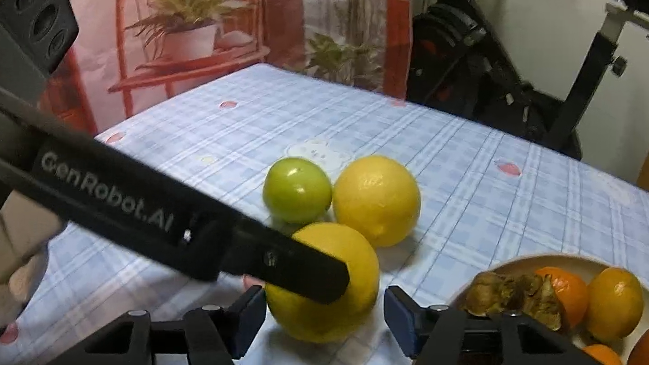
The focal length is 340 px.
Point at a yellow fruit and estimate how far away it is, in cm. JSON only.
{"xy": [377, 198], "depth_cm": 19.1}
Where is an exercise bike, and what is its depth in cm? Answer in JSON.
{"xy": [462, 73], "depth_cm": 102.2}
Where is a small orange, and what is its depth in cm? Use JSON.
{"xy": [571, 290], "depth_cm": 13.3}
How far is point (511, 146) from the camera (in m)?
0.331
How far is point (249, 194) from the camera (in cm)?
27.0
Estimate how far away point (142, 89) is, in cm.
79.8
